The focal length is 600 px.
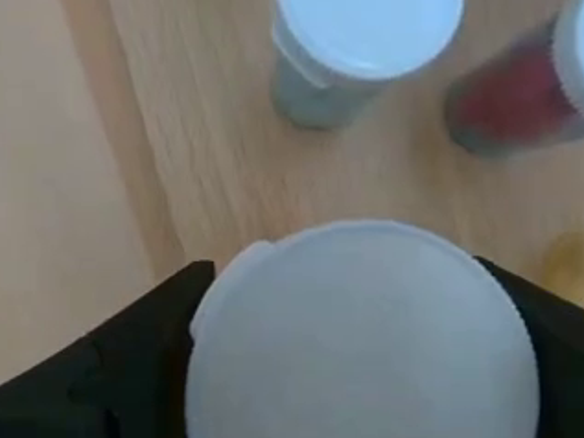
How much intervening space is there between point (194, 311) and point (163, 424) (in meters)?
0.016

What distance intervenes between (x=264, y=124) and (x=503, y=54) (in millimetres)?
55

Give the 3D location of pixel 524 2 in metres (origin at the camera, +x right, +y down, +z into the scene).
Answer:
(0.057, -0.053, 0.144)

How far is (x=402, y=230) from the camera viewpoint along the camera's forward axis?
3.24 inches

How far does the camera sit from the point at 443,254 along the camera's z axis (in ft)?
0.267

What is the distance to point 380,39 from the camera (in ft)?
0.264

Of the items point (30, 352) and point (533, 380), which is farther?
point (30, 352)

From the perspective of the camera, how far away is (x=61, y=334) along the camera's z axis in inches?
7.16

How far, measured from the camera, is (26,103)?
0.181 m

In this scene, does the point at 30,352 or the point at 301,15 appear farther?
the point at 30,352

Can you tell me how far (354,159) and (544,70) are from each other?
5.5 cm

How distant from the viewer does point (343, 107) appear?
122 millimetres

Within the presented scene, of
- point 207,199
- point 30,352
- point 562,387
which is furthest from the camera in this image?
point 30,352

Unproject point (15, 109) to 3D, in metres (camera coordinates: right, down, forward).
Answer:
(-0.085, -0.034, 0.180)

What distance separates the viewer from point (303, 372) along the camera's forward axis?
0.079 m

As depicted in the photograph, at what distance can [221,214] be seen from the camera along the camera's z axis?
0.140 meters

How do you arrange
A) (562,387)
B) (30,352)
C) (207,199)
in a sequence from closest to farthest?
(562,387)
(207,199)
(30,352)

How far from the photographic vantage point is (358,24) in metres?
0.080

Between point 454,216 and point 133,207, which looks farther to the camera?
point 133,207

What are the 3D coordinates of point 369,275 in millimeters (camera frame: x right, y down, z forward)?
(10, 7, 81)

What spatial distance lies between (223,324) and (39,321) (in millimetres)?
124

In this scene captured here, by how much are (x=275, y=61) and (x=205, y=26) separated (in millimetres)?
19
